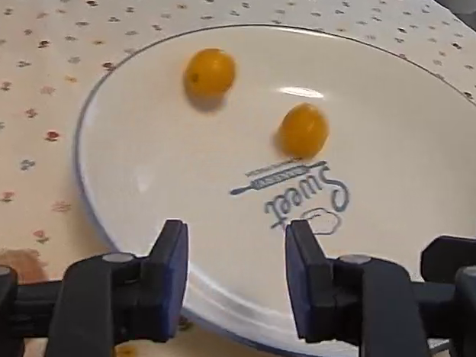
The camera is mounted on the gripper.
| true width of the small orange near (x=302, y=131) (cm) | 2.4 |
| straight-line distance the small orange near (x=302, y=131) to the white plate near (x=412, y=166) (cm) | 6.2 |
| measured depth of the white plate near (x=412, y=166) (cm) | 28.5 |
